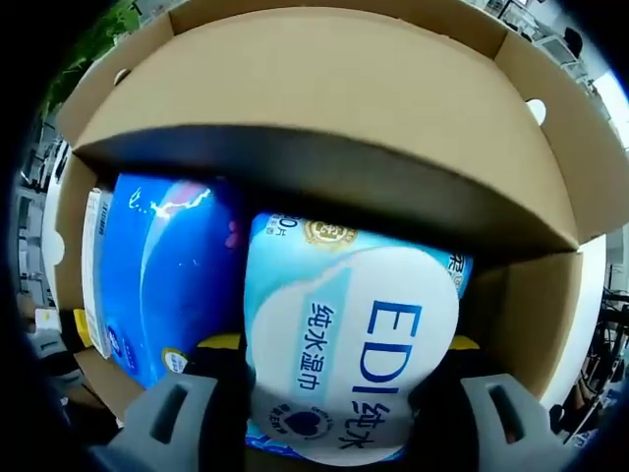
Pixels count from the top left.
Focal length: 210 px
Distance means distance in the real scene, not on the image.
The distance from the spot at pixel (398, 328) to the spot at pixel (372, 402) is 3.3 cm.
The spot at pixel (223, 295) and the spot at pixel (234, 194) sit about 4.4 cm from each other.
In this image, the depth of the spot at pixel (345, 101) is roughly 3.6 cm.
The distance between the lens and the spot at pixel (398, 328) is 6.3 cm.
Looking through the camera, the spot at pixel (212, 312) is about 7.7 cm away.
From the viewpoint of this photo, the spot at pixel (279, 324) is 6.5 cm away.
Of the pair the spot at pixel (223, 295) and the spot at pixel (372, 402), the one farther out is the spot at pixel (223, 295).
